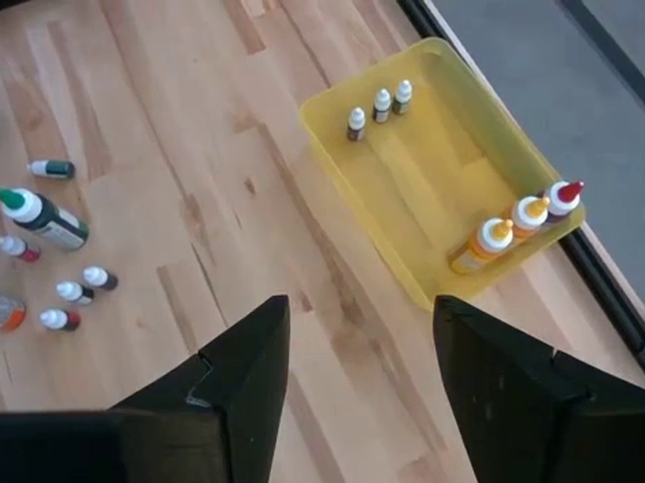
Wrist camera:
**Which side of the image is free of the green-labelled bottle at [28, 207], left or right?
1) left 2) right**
2

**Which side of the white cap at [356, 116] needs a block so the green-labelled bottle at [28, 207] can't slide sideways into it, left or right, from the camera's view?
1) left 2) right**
1

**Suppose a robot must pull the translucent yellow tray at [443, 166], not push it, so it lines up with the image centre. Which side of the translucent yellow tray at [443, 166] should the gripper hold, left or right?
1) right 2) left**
2

